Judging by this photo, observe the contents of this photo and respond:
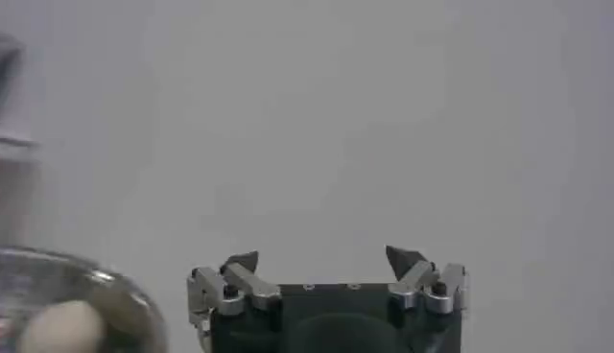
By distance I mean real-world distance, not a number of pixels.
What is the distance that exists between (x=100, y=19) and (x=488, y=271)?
0.985 metres

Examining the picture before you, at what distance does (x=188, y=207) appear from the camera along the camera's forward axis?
605mm

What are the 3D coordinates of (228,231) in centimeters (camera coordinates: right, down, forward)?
(-14.5, 9.1, 56.3)

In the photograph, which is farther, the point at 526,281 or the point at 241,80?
the point at 241,80

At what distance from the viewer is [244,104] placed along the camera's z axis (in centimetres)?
58.7

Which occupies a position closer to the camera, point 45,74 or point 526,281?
point 526,281

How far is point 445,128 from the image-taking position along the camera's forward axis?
0.444 m

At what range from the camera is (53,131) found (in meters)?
0.778

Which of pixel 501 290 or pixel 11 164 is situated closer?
pixel 501 290

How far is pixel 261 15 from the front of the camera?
59.1 centimetres

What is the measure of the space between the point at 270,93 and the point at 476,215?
0.388 meters

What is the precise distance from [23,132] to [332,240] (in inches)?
34.84

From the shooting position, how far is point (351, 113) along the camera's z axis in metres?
0.501

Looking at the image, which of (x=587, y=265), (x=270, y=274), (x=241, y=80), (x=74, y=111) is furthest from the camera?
(x=74, y=111)

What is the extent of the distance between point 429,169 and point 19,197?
97.1 centimetres

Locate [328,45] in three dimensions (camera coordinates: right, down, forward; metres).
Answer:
(0.033, -0.230, 0.532)

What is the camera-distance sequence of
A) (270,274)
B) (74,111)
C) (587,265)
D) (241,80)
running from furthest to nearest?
(74,111), (241,80), (270,274), (587,265)

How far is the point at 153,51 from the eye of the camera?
692mm

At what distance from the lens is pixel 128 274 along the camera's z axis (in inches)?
25.15

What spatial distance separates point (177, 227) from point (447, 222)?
1.582 feet

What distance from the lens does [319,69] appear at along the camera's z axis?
532mm

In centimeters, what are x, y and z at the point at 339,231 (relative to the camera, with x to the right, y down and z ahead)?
(4.6, 7.8, 48.2)

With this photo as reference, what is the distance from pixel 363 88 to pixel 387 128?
0.255ft
